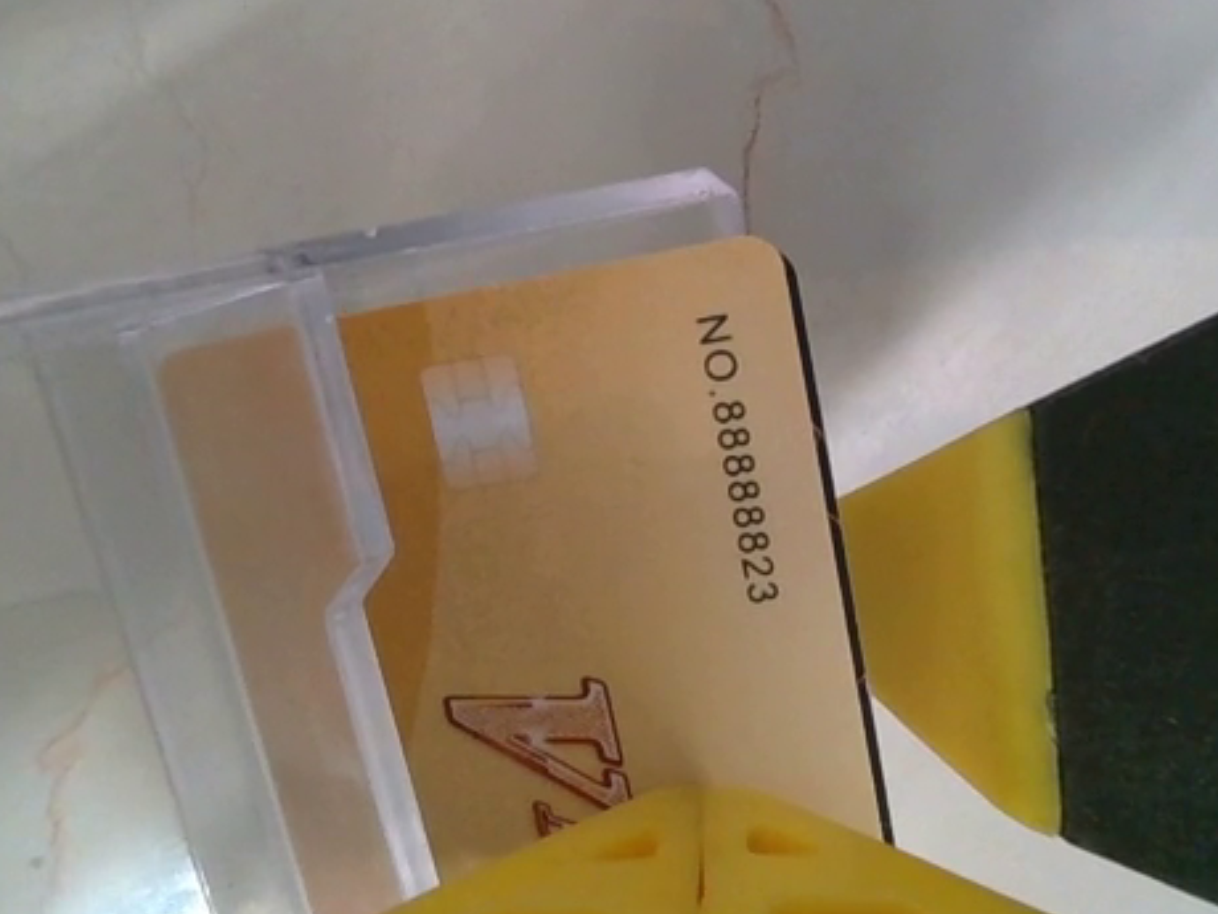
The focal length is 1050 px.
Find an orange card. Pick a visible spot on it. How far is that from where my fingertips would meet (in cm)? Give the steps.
Where the fingertips would meet: pixel (704, 841), depth ~ 9.4 cm
Orange card: pixel (607, 589), depth ~ 8.6 cm
Ahead = object depth - fingertip depth = 8.6 - 9.4 = -0.8 cm
Right of the fingertips ~ -0.8 cm
Down from the fingertips ~ -2.4 cm
Distance = sqrt(ahead**2 + right**2 + down**2) = sqrt((-0.8)**2 + (-0.8)**2 + (-2.4)**2) = 2.7 cm
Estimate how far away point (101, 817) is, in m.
0.120
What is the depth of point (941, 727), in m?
0.096
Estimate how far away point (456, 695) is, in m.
0.089
